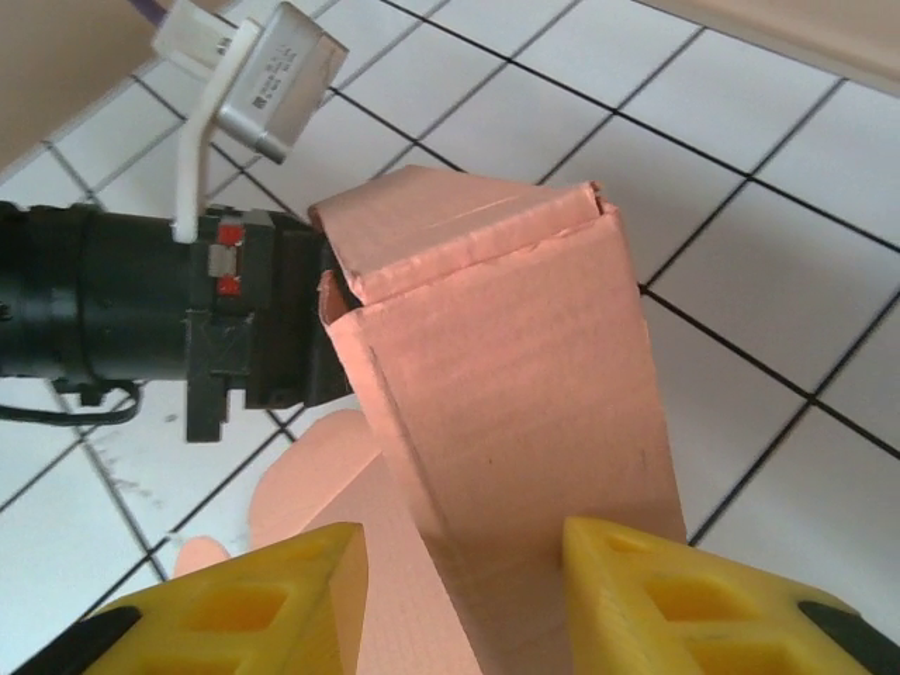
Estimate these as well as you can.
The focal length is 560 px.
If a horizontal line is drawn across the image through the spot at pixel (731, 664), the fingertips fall above it.
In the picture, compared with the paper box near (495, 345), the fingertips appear lower.
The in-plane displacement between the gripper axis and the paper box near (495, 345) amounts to 5 millimeters right and 36 millimeters up.
